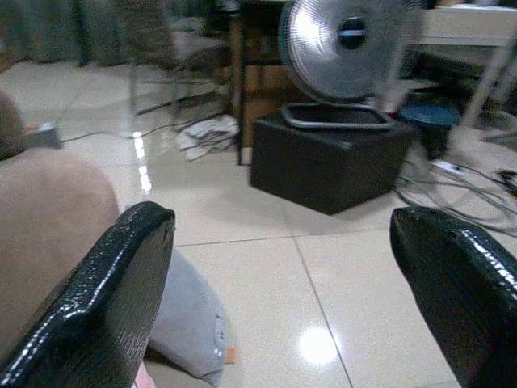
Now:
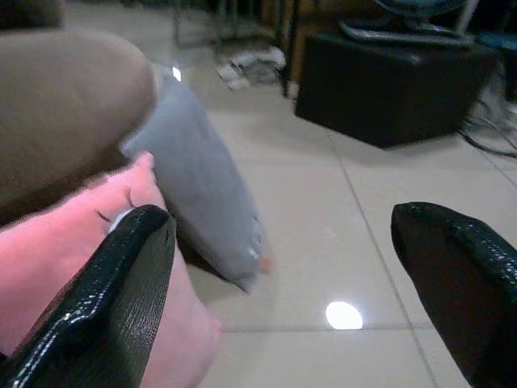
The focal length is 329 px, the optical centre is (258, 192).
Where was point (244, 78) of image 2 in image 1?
[200, 146]
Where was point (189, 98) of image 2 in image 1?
hidden
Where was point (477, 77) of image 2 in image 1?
[400, 147]
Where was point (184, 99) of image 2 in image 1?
hidden
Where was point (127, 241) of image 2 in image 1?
on the gripper
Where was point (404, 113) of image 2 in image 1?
[342, 186]
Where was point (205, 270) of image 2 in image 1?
[175, 367]
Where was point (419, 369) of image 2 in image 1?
out of view
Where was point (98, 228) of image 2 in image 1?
out of view
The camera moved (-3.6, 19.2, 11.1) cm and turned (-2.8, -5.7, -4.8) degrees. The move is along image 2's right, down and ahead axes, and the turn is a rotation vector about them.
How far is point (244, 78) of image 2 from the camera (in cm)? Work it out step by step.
Same point in image 1: (200, 146)
Lens distortion: small
Corrected for the turn = (200, 146) rotated by (2.8, 5.7, 4.8) degrees = (238, 127)
Parallax in y = 127 - 78 = 49 px
Pixels from centre = 127 - 192 = -65 px
Depth = (focal length · move down - pixels from centre · move ahead) / parallax = (329 · 19.2 - (-65) · 11.1) / 49 = (6316.8 - (-721.5)) / 49 = 7038.3 / 49 = 143.6 cm
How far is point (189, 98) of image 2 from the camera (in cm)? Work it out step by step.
Same point in image 1: hidden, so can't triangulate
Depth by eye ≈ 55.8 cm
